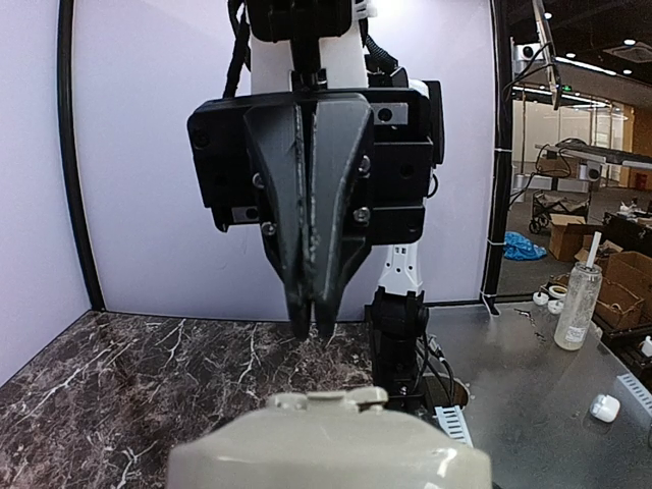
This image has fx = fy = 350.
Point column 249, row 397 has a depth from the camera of 51cm.
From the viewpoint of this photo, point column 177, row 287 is 82cm away.
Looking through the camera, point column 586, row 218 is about 326cm away.
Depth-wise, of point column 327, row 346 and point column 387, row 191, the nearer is point column 387, row 191.
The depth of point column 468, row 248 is 74cm.
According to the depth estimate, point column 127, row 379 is 53cm from the camera.
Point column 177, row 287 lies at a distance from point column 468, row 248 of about 70cm.
